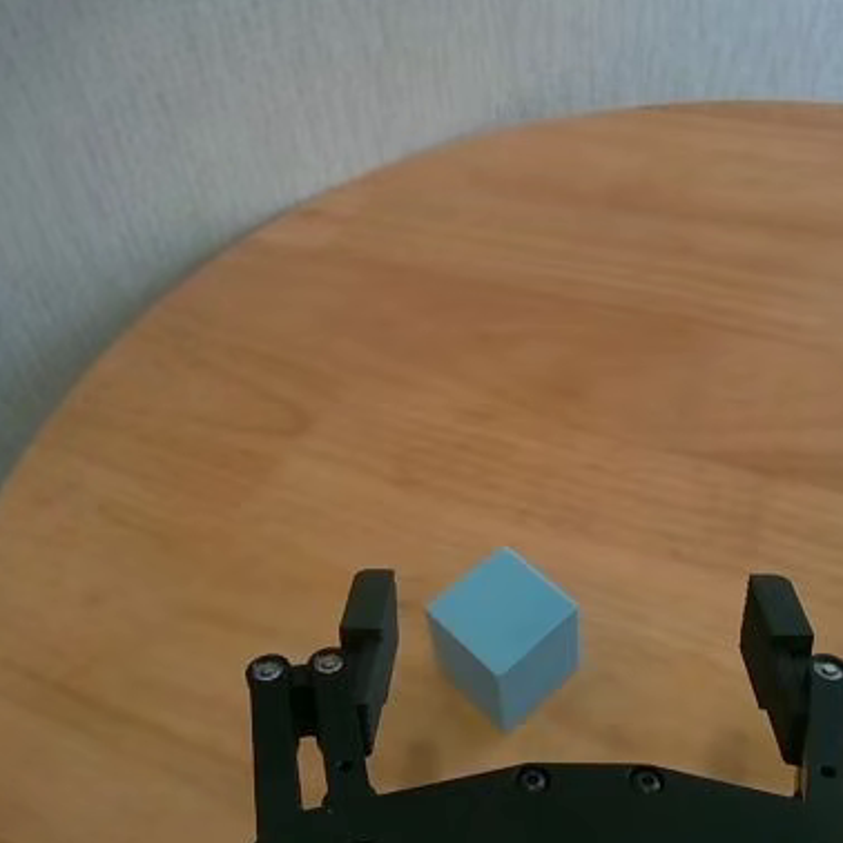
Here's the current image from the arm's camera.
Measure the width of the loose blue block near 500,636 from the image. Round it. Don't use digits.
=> four centimetres
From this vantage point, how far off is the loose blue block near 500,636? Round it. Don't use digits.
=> twenty-three centimetres
